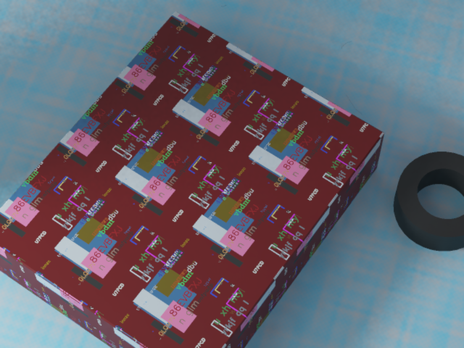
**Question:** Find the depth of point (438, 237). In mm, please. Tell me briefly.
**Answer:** Close to 669 mm.

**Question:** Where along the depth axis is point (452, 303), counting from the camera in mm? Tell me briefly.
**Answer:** Maybe 669 mm.

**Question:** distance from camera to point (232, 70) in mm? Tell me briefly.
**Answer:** Depth: 691 mm.

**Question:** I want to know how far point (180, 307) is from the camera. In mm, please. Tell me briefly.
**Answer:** 623 mm, roughly.

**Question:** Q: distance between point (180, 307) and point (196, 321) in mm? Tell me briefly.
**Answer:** approx 12 mm

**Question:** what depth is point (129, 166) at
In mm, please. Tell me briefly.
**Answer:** Point (129, 166) sits about 662 mm away.

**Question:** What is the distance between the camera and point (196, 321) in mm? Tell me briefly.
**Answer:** Around 619 mm.

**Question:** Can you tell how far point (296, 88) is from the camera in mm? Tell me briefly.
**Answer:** Looks like 685 mm.

